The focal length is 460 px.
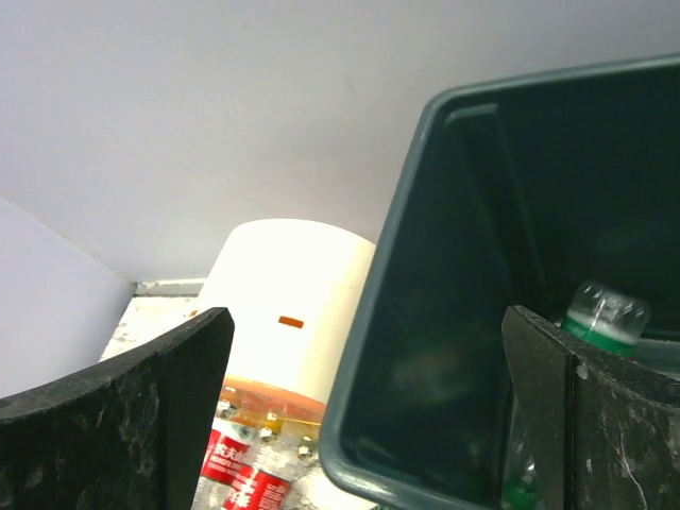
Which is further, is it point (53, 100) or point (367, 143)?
point (53, 100)

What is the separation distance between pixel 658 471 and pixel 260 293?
14.94 inches

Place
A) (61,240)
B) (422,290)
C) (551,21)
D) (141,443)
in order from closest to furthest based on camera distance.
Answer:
(141,443) → (422,290) → (551,21) → (61,240)

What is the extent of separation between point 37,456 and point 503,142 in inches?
12.98

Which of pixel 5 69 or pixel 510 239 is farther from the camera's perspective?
pixel 5 69

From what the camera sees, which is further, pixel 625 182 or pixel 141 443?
pixel 625 182

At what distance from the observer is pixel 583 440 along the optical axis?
86mm

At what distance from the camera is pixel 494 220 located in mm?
395

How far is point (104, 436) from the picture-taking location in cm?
8.4

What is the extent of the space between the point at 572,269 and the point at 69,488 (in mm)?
444

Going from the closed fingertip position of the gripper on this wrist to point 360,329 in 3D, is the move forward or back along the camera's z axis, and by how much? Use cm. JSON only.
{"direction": "forward", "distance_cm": 9.0}

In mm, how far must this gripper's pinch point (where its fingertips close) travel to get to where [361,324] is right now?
93

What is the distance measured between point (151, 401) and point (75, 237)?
0.863 metres

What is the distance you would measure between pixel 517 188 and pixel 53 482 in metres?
0.360

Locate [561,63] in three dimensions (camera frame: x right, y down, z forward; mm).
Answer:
(172, -149, 342)

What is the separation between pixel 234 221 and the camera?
26.37 inches

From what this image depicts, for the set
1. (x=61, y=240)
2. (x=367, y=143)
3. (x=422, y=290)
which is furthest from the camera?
(x=61, y=240)

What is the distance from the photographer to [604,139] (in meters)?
0.304

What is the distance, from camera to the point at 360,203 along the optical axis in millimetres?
560

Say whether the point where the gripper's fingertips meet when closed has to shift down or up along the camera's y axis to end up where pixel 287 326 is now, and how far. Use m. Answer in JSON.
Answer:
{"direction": "down", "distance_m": 0.042}

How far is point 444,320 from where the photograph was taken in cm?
31.7

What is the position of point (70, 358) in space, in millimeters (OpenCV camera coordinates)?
(-476, 185, 863)

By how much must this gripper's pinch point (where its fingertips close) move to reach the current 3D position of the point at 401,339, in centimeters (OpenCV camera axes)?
(2.8, 3.0, 11.6)

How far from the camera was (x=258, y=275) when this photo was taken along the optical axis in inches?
17.17

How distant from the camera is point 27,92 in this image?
537 millimetres

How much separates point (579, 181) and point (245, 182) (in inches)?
15.22

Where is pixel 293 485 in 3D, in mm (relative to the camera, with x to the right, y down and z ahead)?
(-55, 283, 569)
